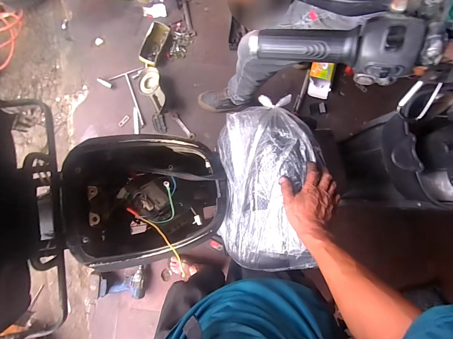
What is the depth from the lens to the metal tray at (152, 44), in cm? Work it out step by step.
Edges: (162, 23), (145, 63)
Actual span parallel to the image plane ≈ 21.5 cm
Span in the image = √((162 − 145)² + (63 − 23)²) = 43 px
Focal length ≈ 260 px
Distance from the camera = focal length × actual span / span in the image = 260 × 21.5 / 43 = 130.0 cm
